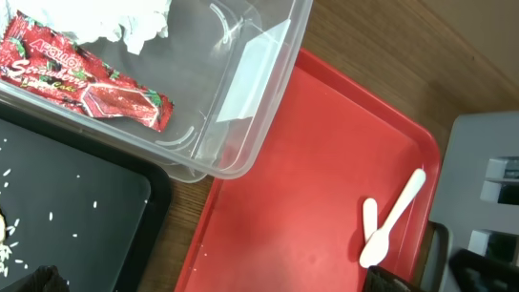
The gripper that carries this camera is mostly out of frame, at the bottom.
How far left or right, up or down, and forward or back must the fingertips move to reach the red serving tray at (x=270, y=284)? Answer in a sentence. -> Move the gripper 2.3 inches right, 7.0 inches down and 6.8 inches forward.
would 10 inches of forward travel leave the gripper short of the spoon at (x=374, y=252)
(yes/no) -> No.
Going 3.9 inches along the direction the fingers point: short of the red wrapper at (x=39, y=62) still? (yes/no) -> Yes.
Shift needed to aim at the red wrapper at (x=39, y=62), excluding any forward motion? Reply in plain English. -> Needs 5.3 inches left and 1.8 inches up to point at the red wrapper at (x=39, y=62).
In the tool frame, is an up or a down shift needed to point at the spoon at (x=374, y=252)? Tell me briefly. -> It's down.
